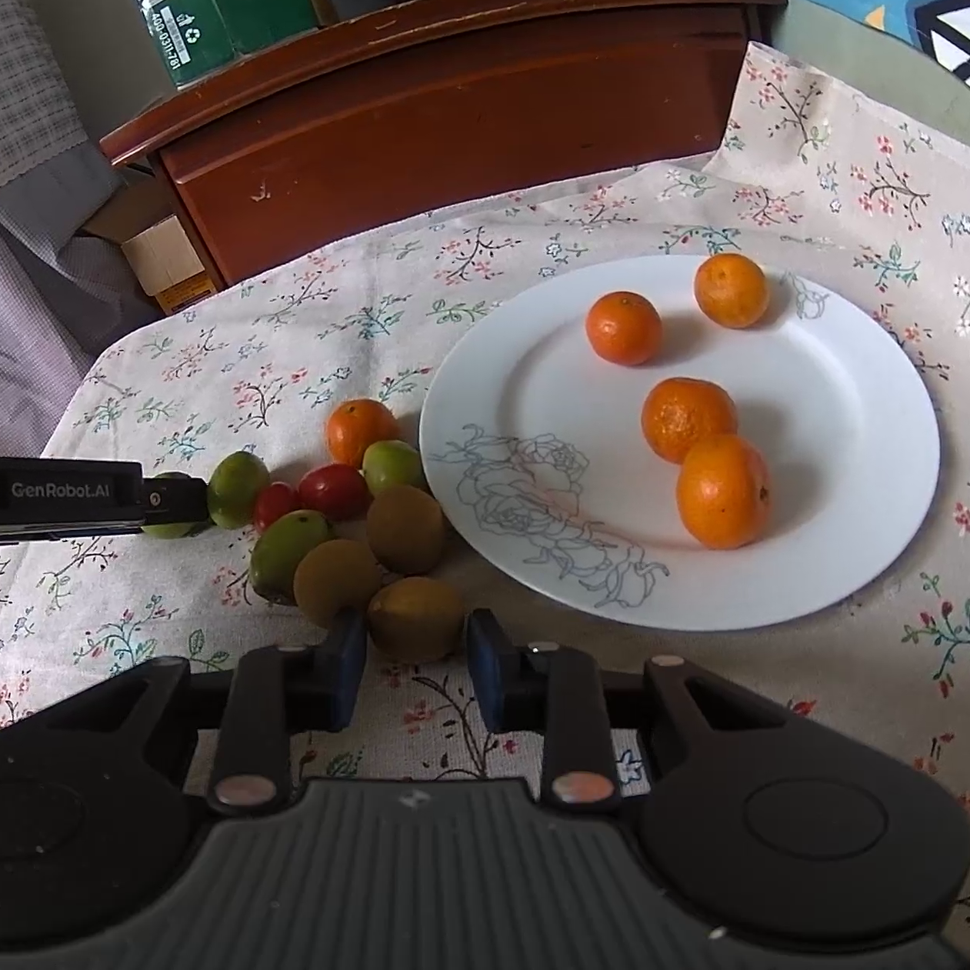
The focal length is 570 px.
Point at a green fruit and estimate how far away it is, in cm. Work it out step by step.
Position in the image: (238, 478)
Edges: (218, 526), (252, 453)
Apparent size = sqrt((252 - 218)^2 + (526 - 453)^2) = 81 px
True size ≈ 3.4 cm
Distance from the camera = focal length * true size / apparent size = 570 * 3.4 / 81 = 23.9 cm
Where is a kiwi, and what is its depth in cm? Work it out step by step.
Position in the image: (405, 527)
Edges: (366, 525), (444, 534)
Apparent size = sqrt((444 - 366)^2 + (534 - 525)^2) = 79 px
True size ≈ 2.6 cm
Distance from the camera = focal length * true size / apparent size = 570 * 2.6 / 79 = 18.8 cm
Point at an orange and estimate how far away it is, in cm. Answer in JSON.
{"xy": [721, 481], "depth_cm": 14.0}
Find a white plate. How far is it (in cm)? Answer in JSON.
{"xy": [542, 468], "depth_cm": 20.3}
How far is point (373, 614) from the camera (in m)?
0.141
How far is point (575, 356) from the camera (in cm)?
23.8
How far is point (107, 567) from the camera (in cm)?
25.4
